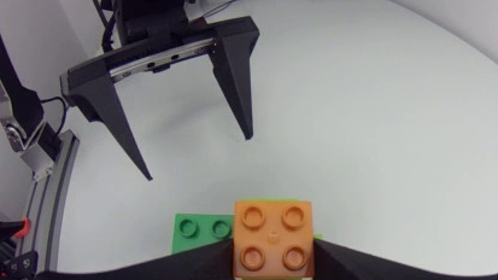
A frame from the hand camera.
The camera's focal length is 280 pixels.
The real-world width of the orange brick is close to 1.2 inches.
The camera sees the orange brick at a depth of 4.4 inches.
